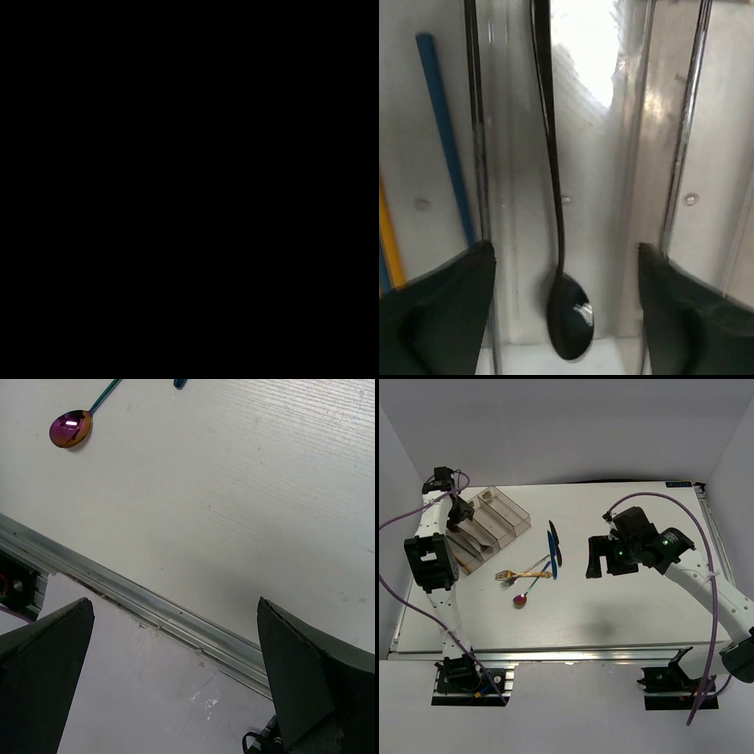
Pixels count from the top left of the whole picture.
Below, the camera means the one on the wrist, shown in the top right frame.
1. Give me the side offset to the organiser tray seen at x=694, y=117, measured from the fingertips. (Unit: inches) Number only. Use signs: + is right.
2.7
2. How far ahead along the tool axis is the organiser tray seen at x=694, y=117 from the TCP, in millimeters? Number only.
91
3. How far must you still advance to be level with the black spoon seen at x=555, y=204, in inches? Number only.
2.3
